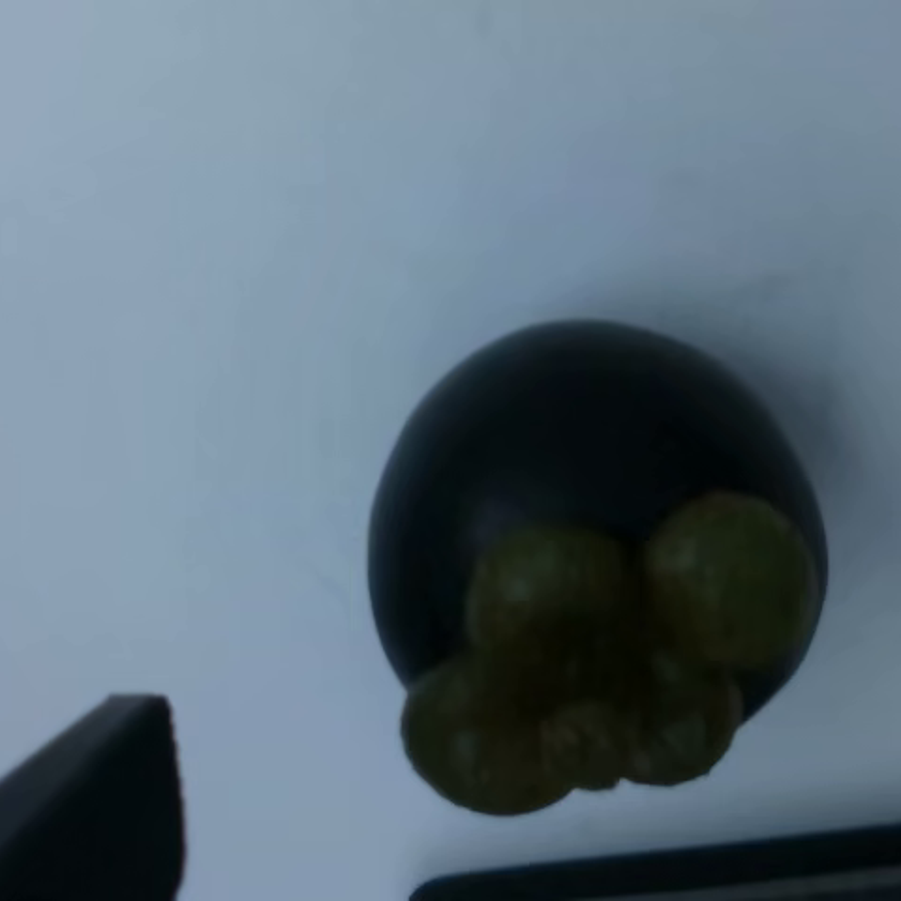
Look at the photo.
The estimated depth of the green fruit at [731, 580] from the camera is 13 cm.
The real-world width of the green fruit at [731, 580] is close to 2 cm.
